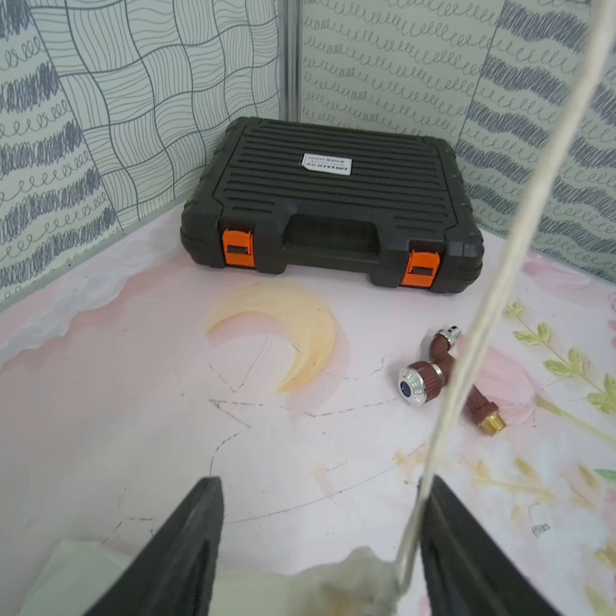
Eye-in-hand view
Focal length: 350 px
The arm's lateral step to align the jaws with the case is 2.7 centimetres right.
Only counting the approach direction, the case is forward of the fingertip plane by 39.2 centimetres.
